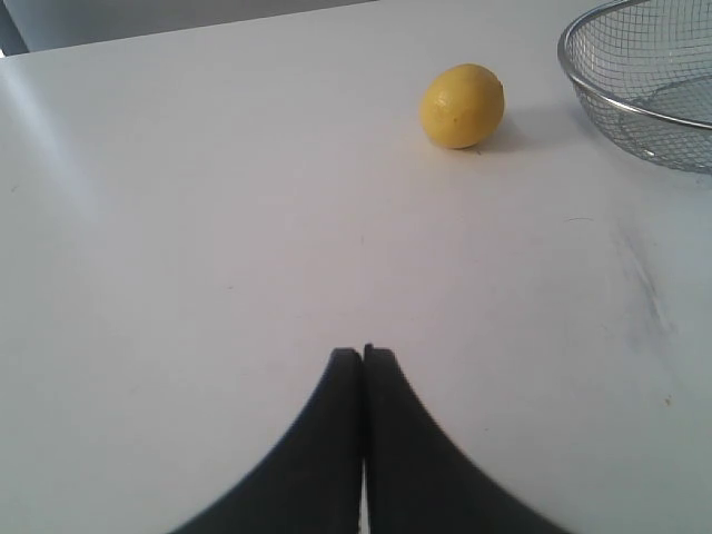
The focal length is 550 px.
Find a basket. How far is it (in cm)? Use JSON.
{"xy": [579, 78], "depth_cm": 36.4}
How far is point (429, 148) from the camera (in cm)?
41.7
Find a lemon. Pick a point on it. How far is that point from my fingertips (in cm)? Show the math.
Where the fingertips would meet: pixel (361, 388), depth ~ 12.0 cm
Lemon: pixel (462, 106), depth ~ 37.3 cm
Forward = object depth - fingertip depth = 37.3 - 12.0 = 25.3 cm
Right of the fingertips ~ 7.2 cm
Down from the fingertips ~ -12.4 cm
Distance = sqrt(forward**2 + right**2 + down**2) = sqrt(25.3**2 + 7.2**2 + (-12.4)**2) = 29.1 cm
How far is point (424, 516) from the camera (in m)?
0.061
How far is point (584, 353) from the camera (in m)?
0.266
